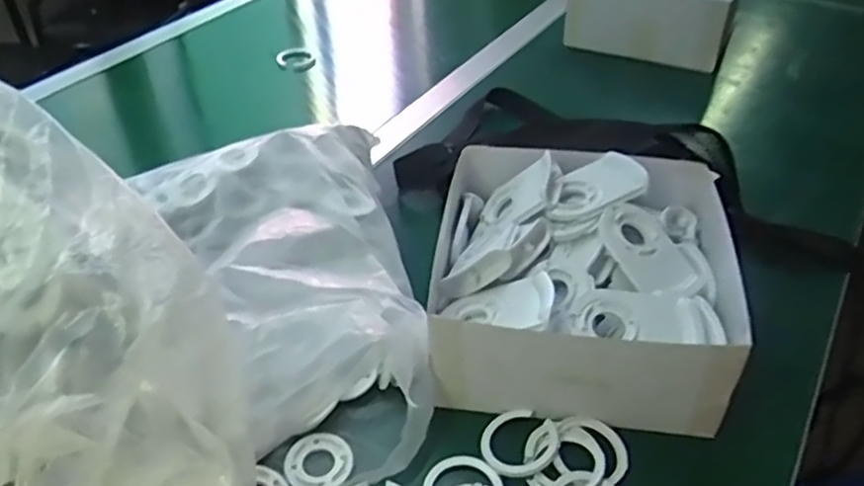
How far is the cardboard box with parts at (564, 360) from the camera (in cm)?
52.4
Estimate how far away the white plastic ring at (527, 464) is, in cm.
46.4
